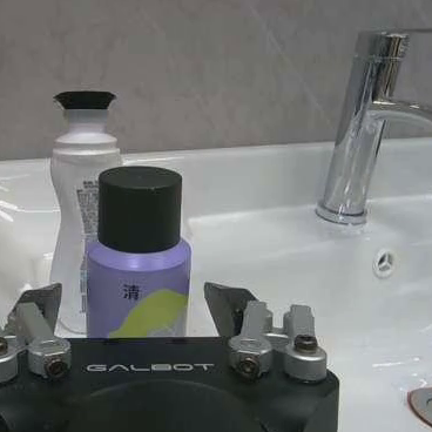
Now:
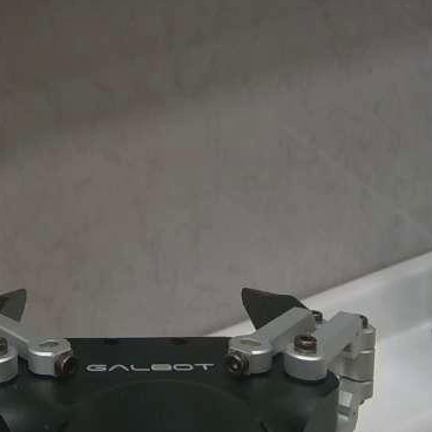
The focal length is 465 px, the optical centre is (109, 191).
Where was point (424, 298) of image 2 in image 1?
[314, 176]
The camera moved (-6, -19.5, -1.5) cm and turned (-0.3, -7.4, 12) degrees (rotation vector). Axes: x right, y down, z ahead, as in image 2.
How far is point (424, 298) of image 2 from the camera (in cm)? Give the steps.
In image 1: (314, 176)
Lens distortion: too large to triangulate
Estimated depth ≈ 51.2 cm
